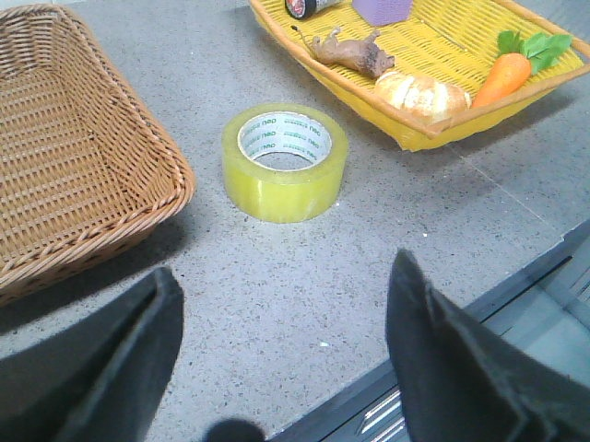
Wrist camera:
the yellow tape roll width (cm)	10
the yellow tape roll camera range (cm)	37
estimated depth of the brown wicker basket at x=93, y=172 (cm)	40
